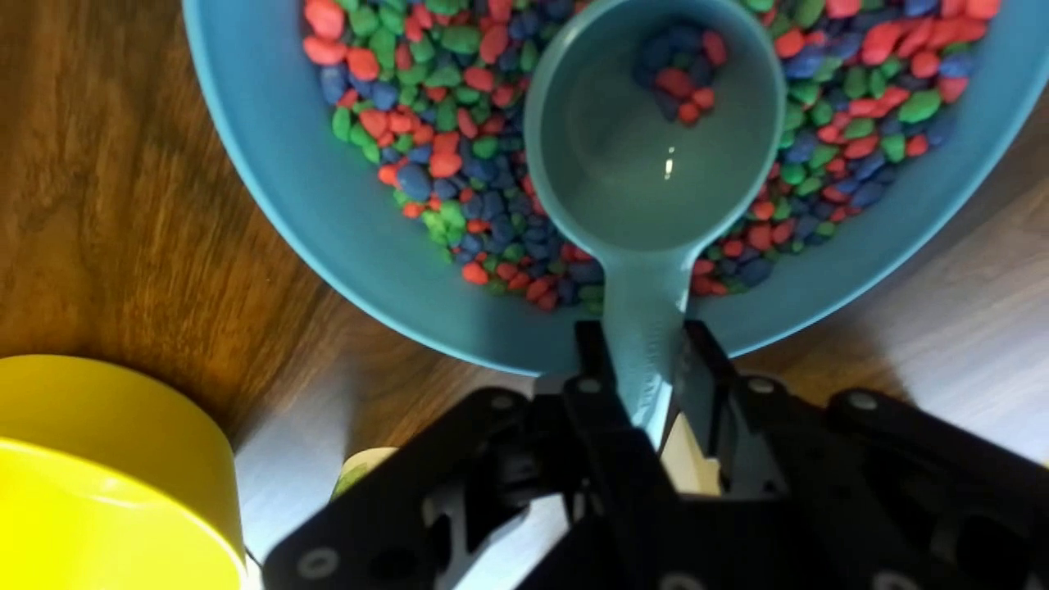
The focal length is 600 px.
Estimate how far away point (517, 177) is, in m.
0.17
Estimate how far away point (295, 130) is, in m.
0.15
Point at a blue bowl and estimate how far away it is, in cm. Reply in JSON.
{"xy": [279, 131], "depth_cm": 14.2}
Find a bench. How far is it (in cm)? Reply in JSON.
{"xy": [975, 353], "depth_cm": 27.6}
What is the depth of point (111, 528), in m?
0.34
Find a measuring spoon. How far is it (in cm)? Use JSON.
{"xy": [647, 206], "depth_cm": 16.2}
